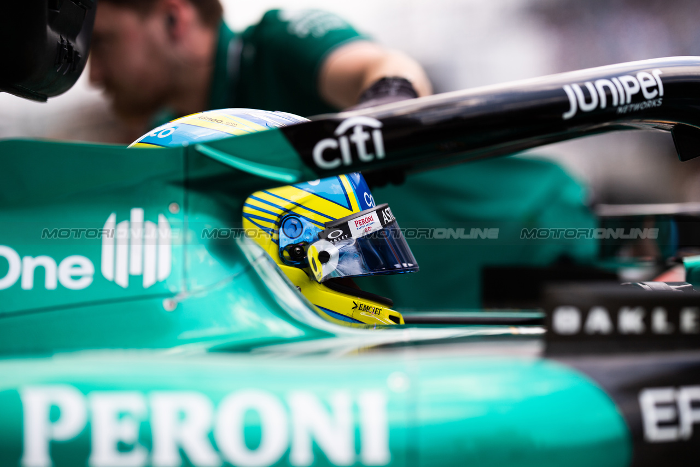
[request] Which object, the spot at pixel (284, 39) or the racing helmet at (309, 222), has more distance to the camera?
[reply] the spot at pixel (284, 39)
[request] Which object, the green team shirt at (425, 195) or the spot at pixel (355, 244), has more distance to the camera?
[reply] the green team shirt at (425, 195)
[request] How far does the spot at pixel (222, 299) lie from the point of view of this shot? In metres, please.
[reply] around 0.719m
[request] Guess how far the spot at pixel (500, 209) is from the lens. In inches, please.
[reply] around 61.0in
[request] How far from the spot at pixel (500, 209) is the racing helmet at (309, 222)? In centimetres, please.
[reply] around 79.6cm
